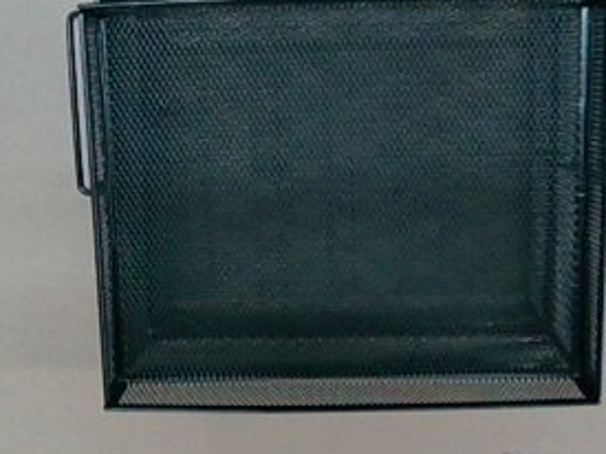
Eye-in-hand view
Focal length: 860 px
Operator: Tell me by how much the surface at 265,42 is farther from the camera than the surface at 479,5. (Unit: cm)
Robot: 13.7
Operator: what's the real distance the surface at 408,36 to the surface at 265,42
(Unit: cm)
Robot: 9.1
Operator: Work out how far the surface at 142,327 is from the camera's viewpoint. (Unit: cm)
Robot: 49.1
